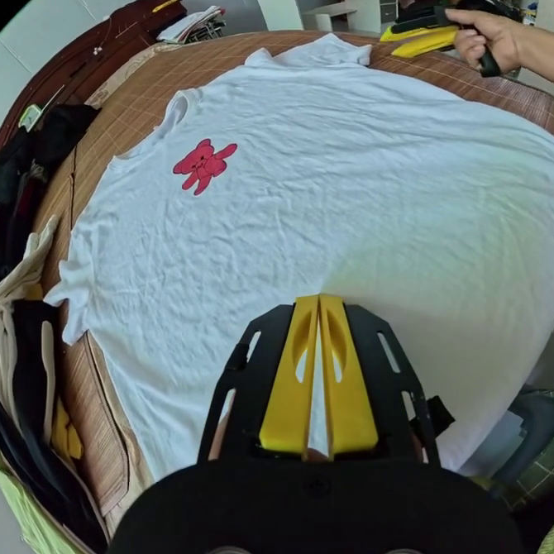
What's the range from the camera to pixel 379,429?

about 0.055 m

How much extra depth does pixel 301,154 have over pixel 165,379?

about 0.036 m

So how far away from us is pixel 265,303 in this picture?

about 0.206 m

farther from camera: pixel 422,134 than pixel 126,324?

no

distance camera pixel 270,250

about 0.227 m

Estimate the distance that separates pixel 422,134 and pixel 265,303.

about 0.260 m

